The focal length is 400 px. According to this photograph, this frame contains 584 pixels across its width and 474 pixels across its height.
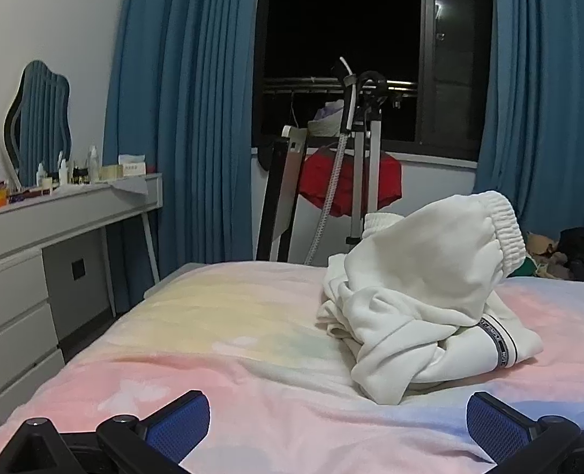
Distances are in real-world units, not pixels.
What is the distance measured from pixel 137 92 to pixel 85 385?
7.454 feet

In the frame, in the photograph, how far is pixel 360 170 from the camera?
151.6 cm

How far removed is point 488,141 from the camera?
176.3 cm

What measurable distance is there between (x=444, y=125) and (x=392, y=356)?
1926 millimetres

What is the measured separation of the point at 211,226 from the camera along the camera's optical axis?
7.179ft

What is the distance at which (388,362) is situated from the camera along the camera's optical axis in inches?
15.91

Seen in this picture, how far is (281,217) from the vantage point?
52.65 inches

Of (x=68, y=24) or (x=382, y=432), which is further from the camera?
(x=68, y=24)

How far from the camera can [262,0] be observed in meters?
2.12

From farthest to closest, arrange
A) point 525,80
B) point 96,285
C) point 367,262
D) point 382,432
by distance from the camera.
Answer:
point 96,285, point 525,80, point 367,262, point 382,432

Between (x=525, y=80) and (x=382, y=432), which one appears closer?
(x=382, y=432)

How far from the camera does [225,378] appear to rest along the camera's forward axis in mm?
404

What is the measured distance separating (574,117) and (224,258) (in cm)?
200.3

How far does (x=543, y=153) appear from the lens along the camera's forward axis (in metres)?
1.67

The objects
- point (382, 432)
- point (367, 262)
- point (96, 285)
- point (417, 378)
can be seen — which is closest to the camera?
point (382, 432)

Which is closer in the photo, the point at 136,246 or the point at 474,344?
the point at 474,344

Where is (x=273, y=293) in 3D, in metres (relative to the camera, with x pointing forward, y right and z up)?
(0.699, -0.033, -0.098)

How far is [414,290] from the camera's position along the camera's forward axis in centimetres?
47.6

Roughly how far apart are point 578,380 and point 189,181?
6.840 ft

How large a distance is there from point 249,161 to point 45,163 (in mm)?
1094

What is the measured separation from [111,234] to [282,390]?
2.10m

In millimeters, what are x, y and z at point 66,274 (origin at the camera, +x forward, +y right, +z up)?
(1856, -1188, -150)

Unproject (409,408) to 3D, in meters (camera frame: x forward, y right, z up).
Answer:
(0.364, 0.117, -0.171)
